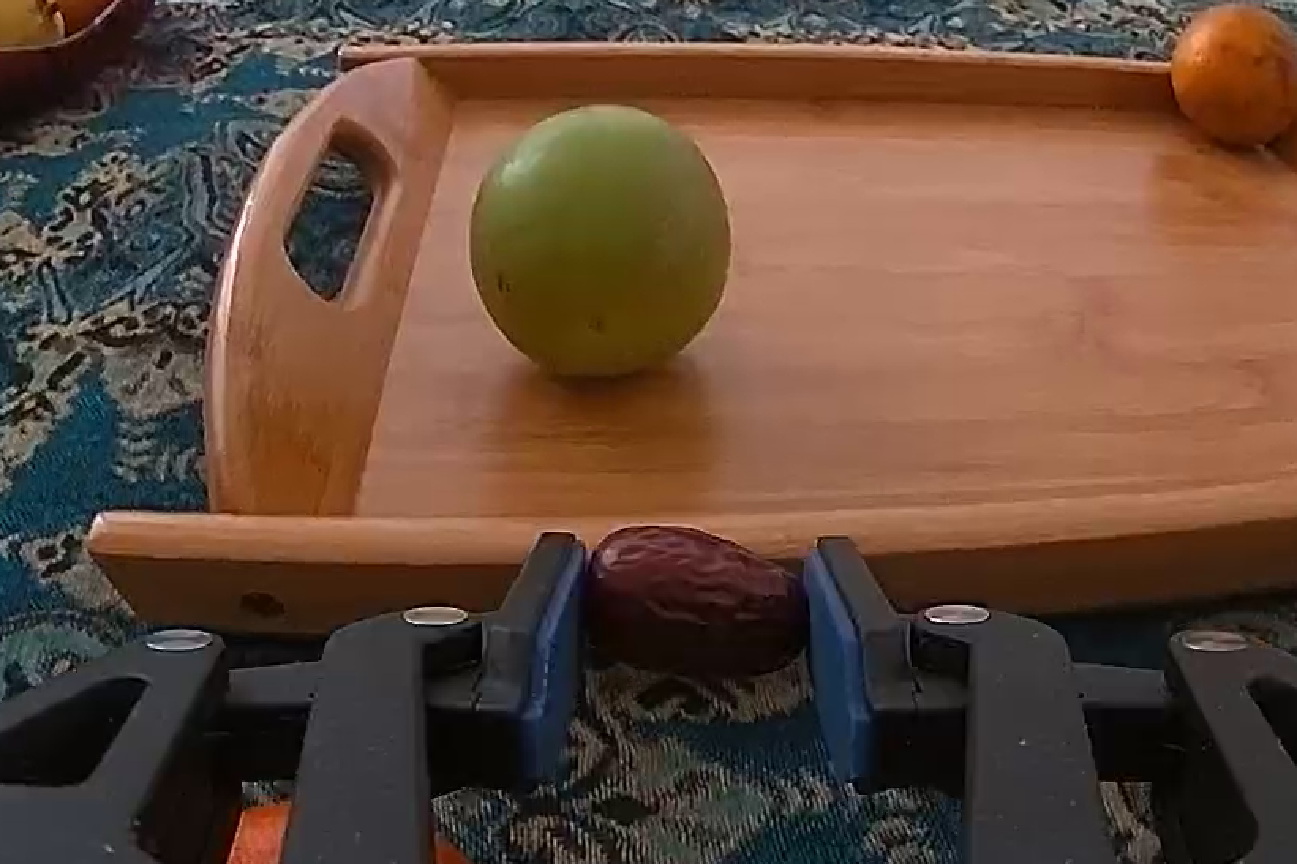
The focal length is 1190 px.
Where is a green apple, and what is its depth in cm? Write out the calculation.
Position in the image: (599, 220)
Endpoints: (599, 106), (599, 376)
Size in the image = 376 - 106 = 270 px
Physical size: about 5.8 cm
Distance from the camera = focal length * physical size / size in the image = 1190 * 5.8 / 270 = 25.6 cm
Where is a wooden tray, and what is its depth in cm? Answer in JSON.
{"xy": [1029, 341], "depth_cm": 29.1}
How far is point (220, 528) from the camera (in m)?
0.192
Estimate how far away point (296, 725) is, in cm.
9.2
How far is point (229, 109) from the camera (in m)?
0.404
